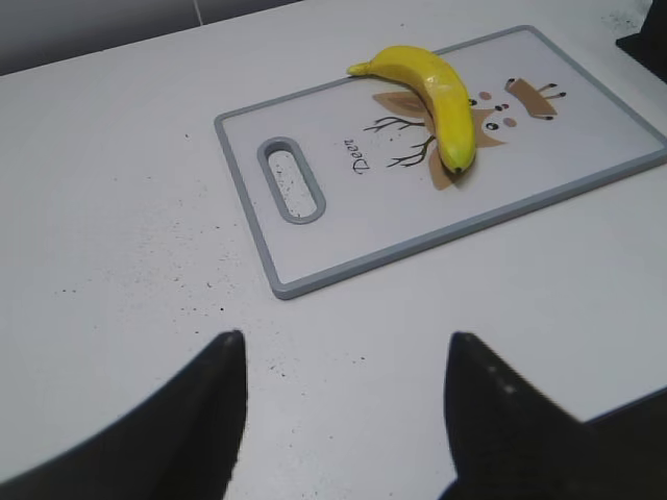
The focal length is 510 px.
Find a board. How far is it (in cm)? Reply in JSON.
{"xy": [344, 223], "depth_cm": 41.3}
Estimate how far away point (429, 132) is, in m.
0.46
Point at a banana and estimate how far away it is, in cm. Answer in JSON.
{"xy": [433, 88], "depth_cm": 45.4}
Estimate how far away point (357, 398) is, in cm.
33.3
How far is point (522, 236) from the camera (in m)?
0.40
